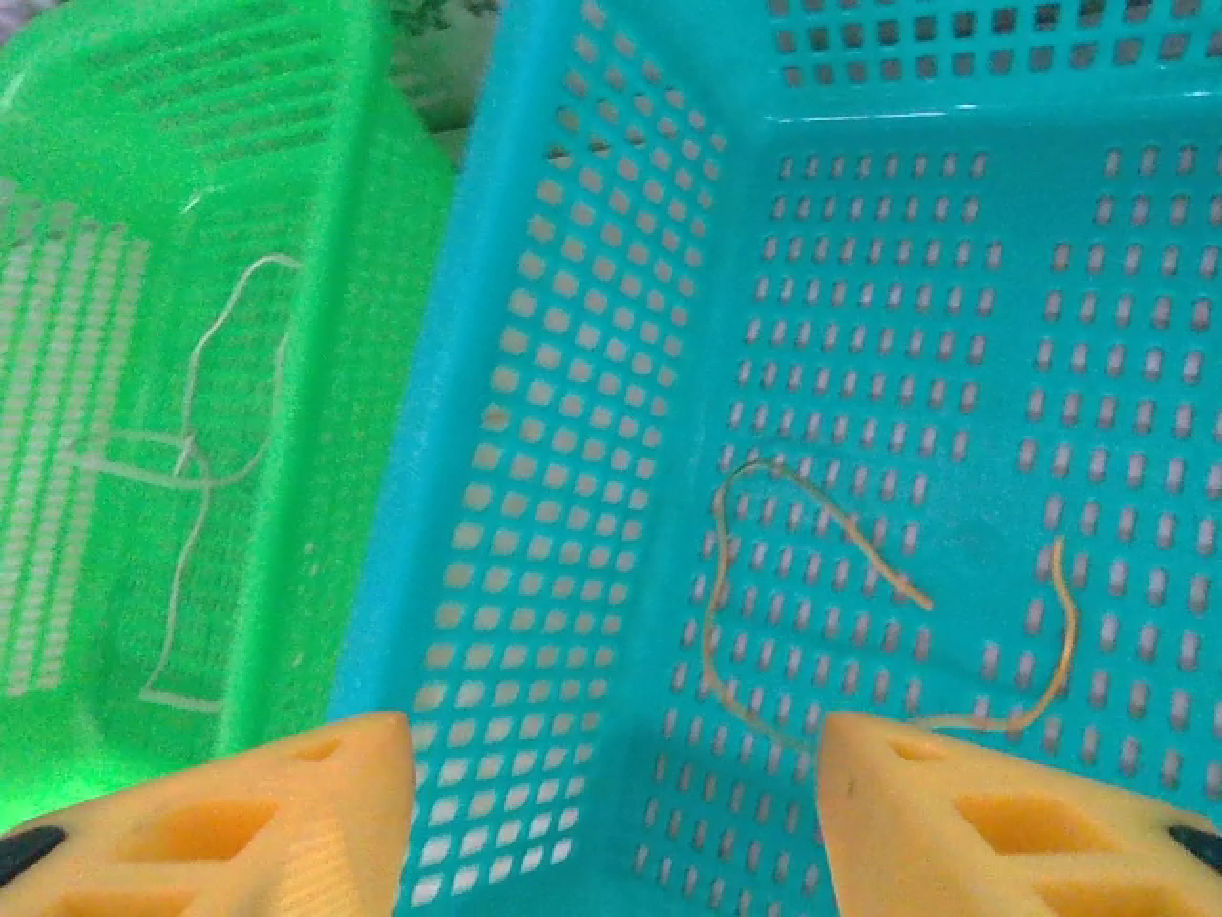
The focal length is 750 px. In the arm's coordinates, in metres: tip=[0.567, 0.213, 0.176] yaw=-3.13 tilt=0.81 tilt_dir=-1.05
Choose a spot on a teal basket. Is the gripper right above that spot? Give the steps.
Teal basket: at (888, 249)
Going straight down, the gripper lands at: (840, 687)
Gap right in the image ≈ 0.027 m
Gap up in the image ≈ 0.137 m
Image right, in the arm's axes = (cos(yaw), sin(yaw)) = (cos(-3.13), sin(-3.13)) = (-1.000, -0.012)
Image up, in the arm's axes = (-sin(yaw), cos(yaw)) = (0.012, -1.000)
Move = gap right · image right + gap up · image up = 0.027 · (-1.000, -0.012) + 0.137 · (0.012, -1.000) = (-0.025, -0.137) m
Goal = tip + move = (0.567, 0.213) + (-0.025, -0.137) = (0.542, 0.076) m
Distance to move = √((-0.025)² + (-0.137)²) = 0.139 m
Lined up (within 0.02 m)? 0.139 ≥ 0.02, so no
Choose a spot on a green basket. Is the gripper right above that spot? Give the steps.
Green basket: at (226, 190)
Going straight down, the gripper lands at: (840, 687)
Gap right in the image ≈ -0.292 m
Gap up in the image ≈ 0.245 m
Image right, in the arm's axes = (cos(yaw), sin(yaw)) = (cos(-3.13), sin(-3.13)) = (-1.000, -0.012)
Image up, in the arm's axes = (-sin(yaw), cos(yaw)) = (0.012, -1.000)
Move = gap right · image right + gap up · image up = -0.292 · (-1.000, -0.012) + 0.245 · (0.012, -1.000) = (0.295, -0.241) m
Goal = tip + move = (0.567, 0.213) + (0.295, -0.241) = (0.862, -0.028) m
Distance to move = √(0.295² + (-0.241)²) = 0.381 m
Lined up (within 0.02 m)? 0.381 ≥ 0.02, so no
